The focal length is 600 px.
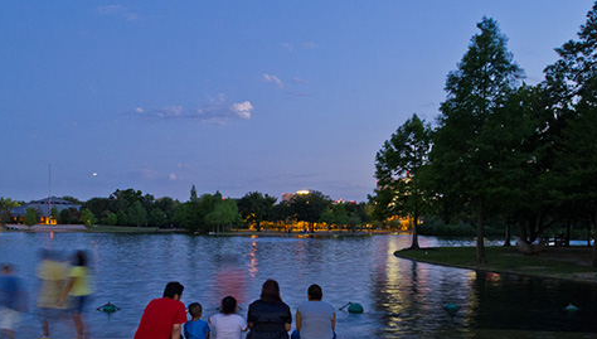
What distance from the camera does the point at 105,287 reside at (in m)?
28.4

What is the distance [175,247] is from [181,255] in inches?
658

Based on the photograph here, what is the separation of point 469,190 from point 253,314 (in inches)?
1290

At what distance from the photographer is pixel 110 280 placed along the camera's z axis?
3207 cm

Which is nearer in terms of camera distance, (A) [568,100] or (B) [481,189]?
(B) [481,189]

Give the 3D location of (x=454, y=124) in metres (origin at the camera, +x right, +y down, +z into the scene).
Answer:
(10.64, -3.12, 41.63)

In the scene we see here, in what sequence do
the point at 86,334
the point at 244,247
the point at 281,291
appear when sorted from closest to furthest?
the point at 86,334
the point at 281,291
the point at 244,247

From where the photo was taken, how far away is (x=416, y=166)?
65.4 m

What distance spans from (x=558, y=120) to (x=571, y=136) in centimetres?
1061

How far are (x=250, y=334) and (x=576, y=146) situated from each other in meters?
34.6

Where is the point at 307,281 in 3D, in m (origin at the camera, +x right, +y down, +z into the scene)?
(0.48, 5.83, 31.52)

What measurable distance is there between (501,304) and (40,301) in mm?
17105

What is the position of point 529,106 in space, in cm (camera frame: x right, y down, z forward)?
(1809, -495, 4782)

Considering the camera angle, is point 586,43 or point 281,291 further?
point 586,43

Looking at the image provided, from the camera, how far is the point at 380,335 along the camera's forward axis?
1679 cm

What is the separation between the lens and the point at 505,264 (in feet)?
134

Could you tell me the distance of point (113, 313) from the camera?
67.0 feet

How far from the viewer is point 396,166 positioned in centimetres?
6579

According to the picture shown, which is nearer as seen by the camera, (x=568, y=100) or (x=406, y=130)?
(x=568, y=100)

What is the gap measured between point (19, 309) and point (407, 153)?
56198mm

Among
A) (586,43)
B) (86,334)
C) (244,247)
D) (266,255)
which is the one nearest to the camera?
(86,334)

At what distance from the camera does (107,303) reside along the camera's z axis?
75.4ft

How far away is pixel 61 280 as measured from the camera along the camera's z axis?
12632 millimetres
